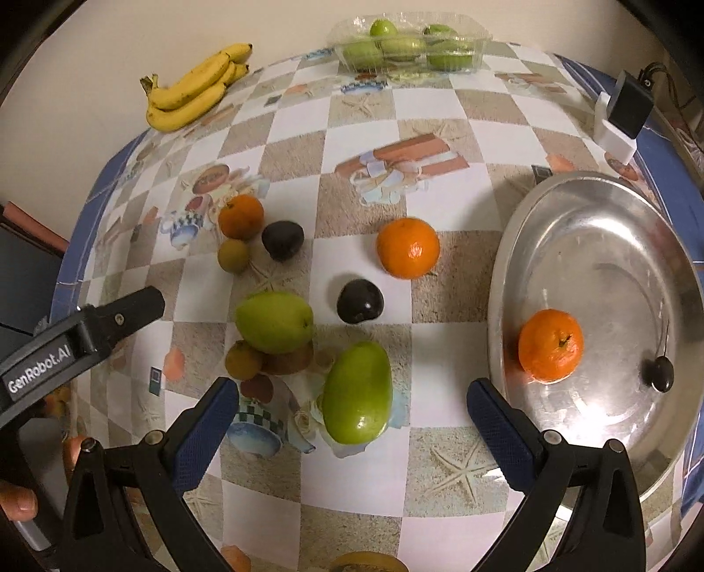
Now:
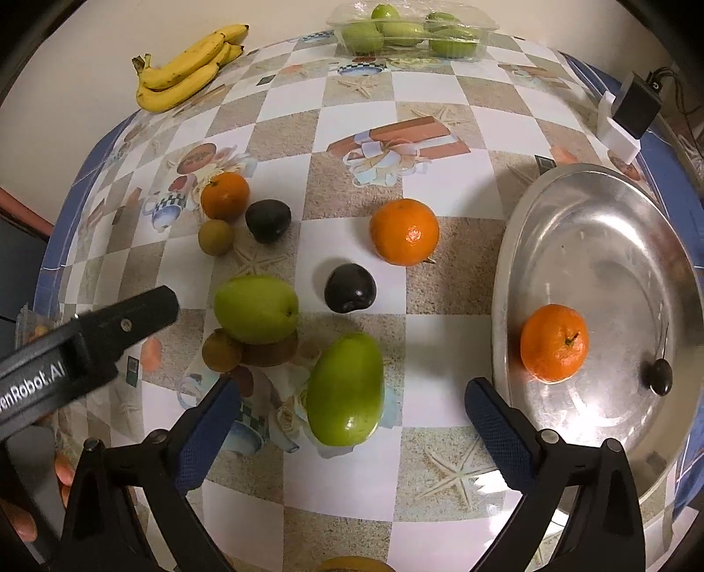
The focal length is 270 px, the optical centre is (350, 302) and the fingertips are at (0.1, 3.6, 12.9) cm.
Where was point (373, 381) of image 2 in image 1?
[381, 384]
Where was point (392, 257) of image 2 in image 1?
[397, 271]
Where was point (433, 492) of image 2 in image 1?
[440, 488]
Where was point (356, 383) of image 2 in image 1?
[366, 386]
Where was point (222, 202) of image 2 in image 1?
[239, 223]
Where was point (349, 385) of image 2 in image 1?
[360, 388]
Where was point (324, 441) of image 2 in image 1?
[337, 440]
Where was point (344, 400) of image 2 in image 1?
[355, 402]
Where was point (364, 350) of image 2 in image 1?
[373, 356]
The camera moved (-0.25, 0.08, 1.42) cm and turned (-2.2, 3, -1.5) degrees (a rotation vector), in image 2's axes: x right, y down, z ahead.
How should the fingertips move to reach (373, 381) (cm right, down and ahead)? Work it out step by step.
Match in image 1: (381, 384)
Lens distortion: small
Without the rotation = (381, 384) rotated by (2.2, -3, 1.5) degrees = (365, 373)
Shift in x = 365 - 373 = -8 px, too small to triangulate
Depth ≈ 11.5 cm
Right of the camera = (x - centre x) × depth / focal length = (373 - 350) × 11.5 / 270 = 1.0 cm
Down from the camera = (y - centre y) × depth / focal length = (381 - 302) × 11.5 / 270 = 3.4 cm
From the fingertips = (right, down, depth) - fingertips = (1.0, 3.4, 11.5) - (0.1, 3.6, 12.9) = (0.9, -0.2, -1.4) cm
Would closing now pinch that exact spot? yes
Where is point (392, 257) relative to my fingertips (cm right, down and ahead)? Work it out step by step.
Match in image 1: (397, 271)
Lens distortion: small
Without the rotation = (397, 271) rotated by (2.2, -3, 1.5) degrees = (384, 262)
Shift in x = 384 - 392 = -8 px, too small to triangulate
Depth ≈ 13.2 cm
Right of the camera = (x - centre x) × depth / focal length = (392 - 350) × 13.2 / 270 = 2.1 cm
Down from the camera = (y - centre y) × depth / focal length = (257 - 302) × 13.2 / 270 = -2.2 cm
From the fingertips = (right, down, depth) - fingertips = (2.1, -2.2, 13.2) - (0.1, 3.6, 12.9) = (2.0, -5.8, 0.3) cm
Would closing now pinch that exact spot? no
